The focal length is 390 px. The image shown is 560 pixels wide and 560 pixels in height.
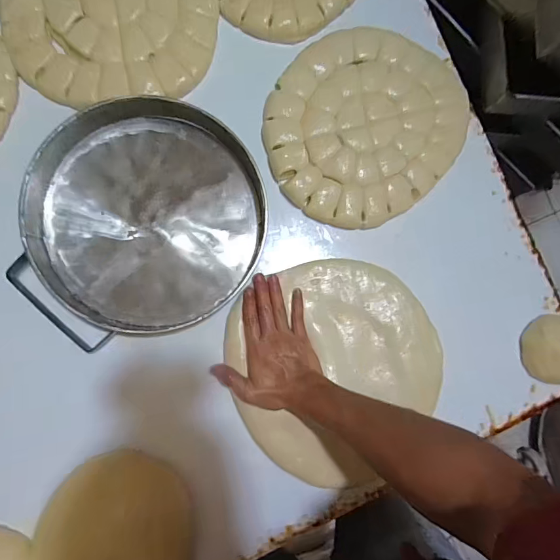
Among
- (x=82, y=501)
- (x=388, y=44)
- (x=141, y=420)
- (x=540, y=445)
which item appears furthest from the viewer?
(x=540, y=445)

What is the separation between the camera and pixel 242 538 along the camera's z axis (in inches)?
22.08

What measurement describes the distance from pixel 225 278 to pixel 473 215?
404 millimetres

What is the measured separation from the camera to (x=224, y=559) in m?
0.555

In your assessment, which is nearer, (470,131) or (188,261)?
(188,261)

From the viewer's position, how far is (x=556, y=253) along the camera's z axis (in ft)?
5.040

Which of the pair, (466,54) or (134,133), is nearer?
(134,133)

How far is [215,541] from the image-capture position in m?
0.558

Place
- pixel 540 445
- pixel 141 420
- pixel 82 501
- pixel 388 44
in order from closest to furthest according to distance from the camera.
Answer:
1. pixel 82 501
2. pixel 141 420
3. pixel 388 44
4. pixel 540 445

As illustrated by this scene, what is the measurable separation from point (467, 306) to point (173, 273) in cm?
46.8

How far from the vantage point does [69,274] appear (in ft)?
1.791

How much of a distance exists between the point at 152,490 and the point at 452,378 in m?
0.472

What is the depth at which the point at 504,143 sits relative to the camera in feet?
2.492

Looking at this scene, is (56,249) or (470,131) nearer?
(56,249)

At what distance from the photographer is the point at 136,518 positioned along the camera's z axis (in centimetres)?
48.5

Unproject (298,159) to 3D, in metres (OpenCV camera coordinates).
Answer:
(0.028, -0.179, 0.576)

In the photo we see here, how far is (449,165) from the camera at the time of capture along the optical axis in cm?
60.8

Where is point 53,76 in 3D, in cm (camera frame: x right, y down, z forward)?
(-32.1, -28.9, 54.3)

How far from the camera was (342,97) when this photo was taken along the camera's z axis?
59.1cm

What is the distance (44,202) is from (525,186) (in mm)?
853

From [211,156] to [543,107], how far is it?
0.556 m

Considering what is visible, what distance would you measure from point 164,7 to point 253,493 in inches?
28.33

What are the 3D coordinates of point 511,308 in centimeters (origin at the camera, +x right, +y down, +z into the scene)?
(37.0, 4.6, 62.5)
